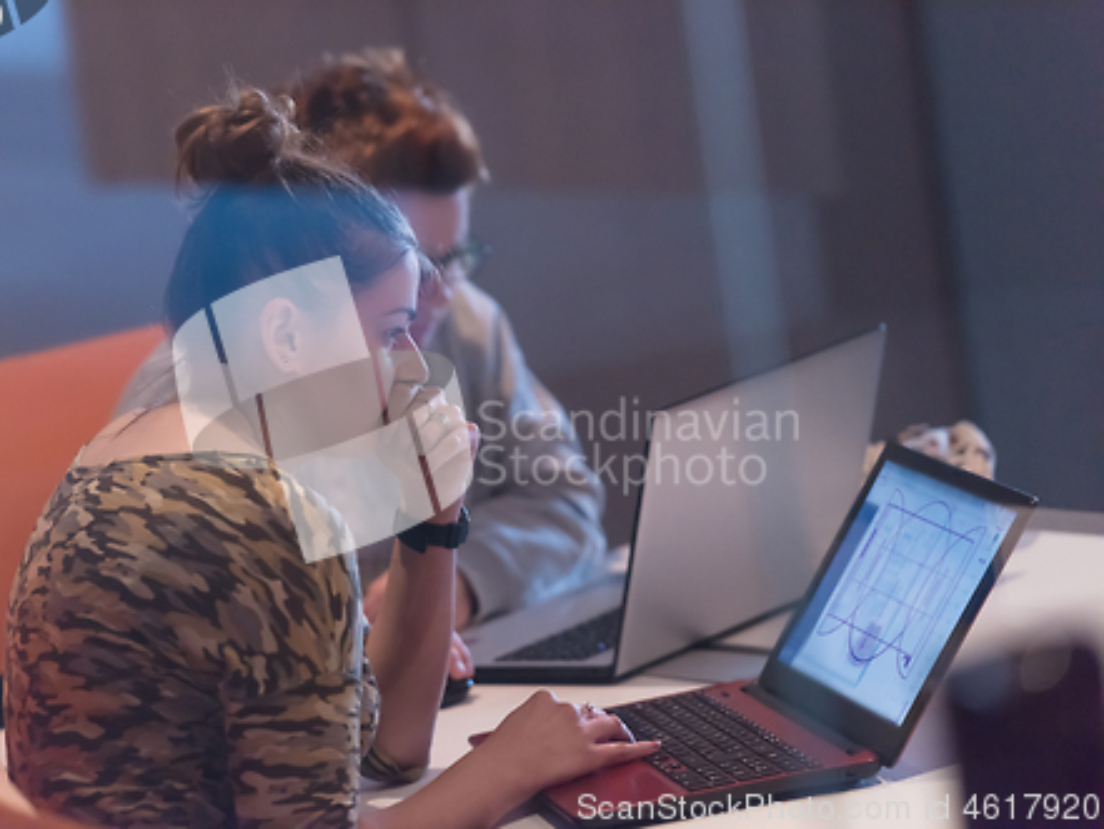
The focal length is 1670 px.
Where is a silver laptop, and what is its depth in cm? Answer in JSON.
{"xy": [709, 522], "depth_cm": 141.2}
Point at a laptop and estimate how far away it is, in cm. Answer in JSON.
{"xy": [827, 657], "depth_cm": 124.5}
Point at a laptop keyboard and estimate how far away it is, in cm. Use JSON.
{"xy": [709, 742], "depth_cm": 119.7}
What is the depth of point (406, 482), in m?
1.309
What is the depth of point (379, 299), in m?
1.199
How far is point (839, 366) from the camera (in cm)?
146.0
